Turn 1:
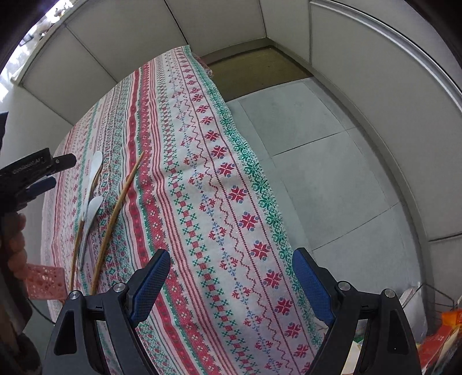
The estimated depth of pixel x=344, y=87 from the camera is 40.6 cm.
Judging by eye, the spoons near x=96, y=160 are 25.6 cm from the camera.
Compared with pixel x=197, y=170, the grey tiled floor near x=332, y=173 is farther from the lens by 27.2 cm.
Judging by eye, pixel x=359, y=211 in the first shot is 41.2 cm from the camera.
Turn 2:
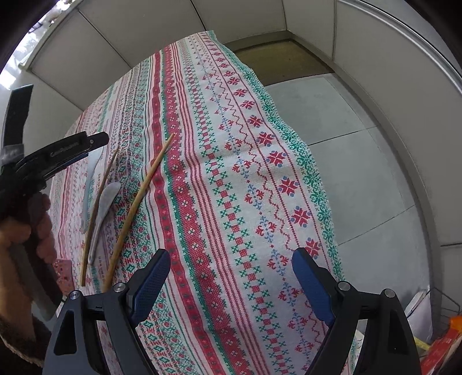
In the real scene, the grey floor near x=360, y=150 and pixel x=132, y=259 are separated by 61.9 cm, point to point.
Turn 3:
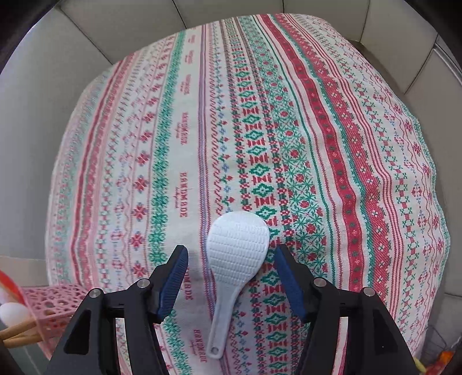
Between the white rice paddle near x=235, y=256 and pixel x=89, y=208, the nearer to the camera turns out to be the white rice paddle near x=235, y=256.
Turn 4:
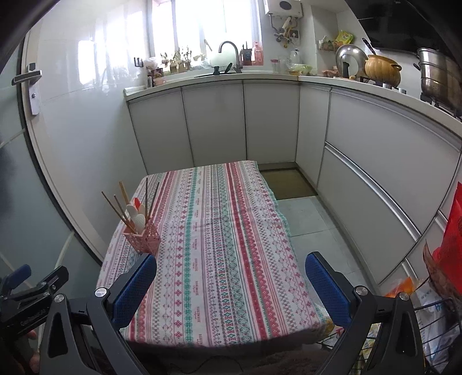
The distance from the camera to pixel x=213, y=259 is 46.9 cm.
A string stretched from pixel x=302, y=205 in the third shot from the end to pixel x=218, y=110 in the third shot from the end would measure 14.6 cm.
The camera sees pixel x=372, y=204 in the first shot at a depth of 40.5 cm.
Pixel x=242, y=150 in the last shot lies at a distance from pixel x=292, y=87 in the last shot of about 59.9 cm.
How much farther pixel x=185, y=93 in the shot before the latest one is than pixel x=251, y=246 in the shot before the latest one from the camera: 5.1 cm.
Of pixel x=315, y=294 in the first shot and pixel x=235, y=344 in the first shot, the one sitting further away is pixel x=235, y=344 in the first shot.
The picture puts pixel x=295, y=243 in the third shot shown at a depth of 11.9 cm.
